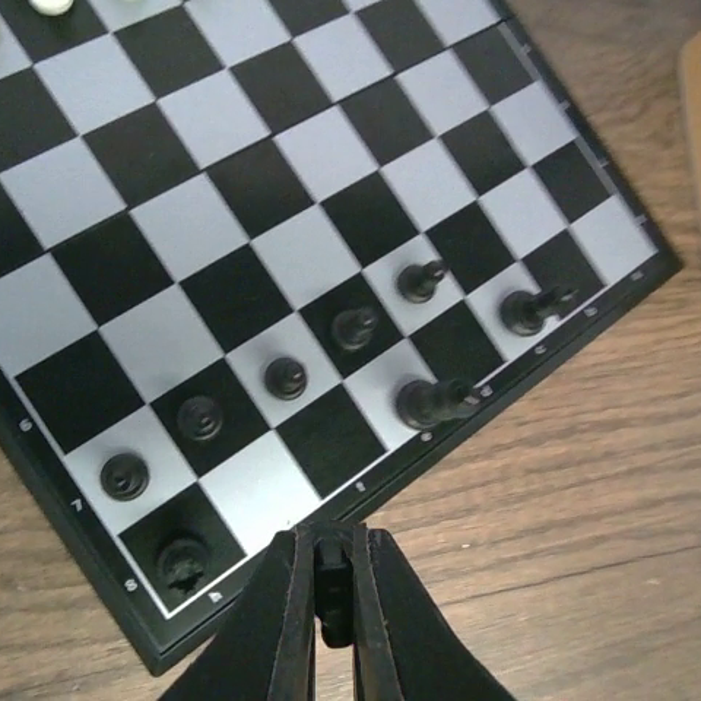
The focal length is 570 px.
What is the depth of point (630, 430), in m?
0.26
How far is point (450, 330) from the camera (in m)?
0.23
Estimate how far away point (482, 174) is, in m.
0.25
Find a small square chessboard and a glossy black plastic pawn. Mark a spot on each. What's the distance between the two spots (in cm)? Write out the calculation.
Small square chessboard: pixel (129, 203), depth: about 20.8 cm
Glossy black plastic pawn: pixel (418, 281), depth: about 21.9 cm
Gap in the image plane: about 11.0 cm
Depth gap = 21.9 - 20.8 = 1.1 cm
Straight-line distance = sqrt(gap in the image plane^2 + depth gap^2) = sqrt(11.0^2 + 1.1^2) = 11.1 cm
